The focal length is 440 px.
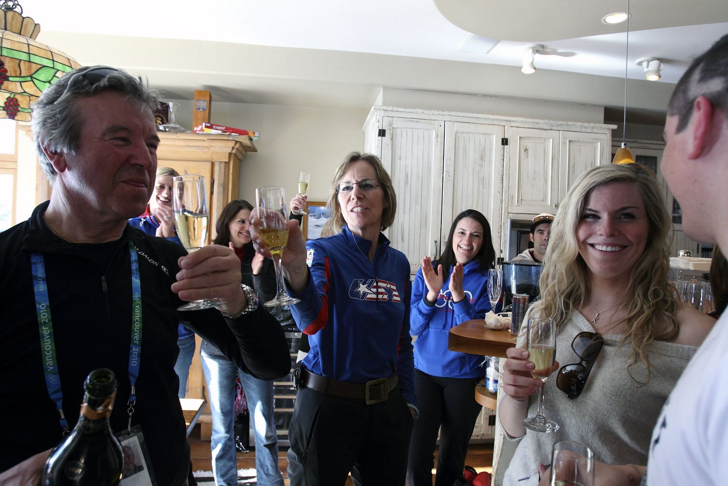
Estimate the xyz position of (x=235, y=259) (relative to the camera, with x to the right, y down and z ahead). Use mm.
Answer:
(-261, 34, 895)

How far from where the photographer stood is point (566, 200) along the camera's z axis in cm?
145

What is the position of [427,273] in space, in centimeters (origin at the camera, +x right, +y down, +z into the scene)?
(38, 18, 264)

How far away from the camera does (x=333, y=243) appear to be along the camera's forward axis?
1781mm

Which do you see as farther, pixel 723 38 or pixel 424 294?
pixel 424 294

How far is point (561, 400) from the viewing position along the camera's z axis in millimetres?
1229

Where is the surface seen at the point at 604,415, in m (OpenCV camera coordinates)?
(0.62, 0.44, 1.13)

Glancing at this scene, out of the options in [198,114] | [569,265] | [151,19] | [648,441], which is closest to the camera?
[648,441]

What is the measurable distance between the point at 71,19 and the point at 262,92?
169 centimetres

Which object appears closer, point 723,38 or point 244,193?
point 723,38

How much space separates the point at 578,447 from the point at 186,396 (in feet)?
12.1

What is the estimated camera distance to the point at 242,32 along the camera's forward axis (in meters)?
3.91

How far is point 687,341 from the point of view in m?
1.15

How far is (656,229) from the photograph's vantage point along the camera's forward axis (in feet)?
4.31

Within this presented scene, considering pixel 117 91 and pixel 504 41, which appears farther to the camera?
pixel 504 41

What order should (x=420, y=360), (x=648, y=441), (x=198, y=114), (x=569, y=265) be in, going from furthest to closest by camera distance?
(x=198, y=114), (x=420, y=360), (x=569, y=265), (x=648, y=441)

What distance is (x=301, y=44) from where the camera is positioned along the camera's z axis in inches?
162

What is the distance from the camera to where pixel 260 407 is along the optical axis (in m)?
2.74

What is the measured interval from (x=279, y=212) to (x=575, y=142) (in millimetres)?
4291

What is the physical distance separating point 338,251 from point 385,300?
0.27 metres

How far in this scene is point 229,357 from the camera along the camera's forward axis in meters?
1.19

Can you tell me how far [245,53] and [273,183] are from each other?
1387 millimetres

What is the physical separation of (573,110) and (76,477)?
5102mm
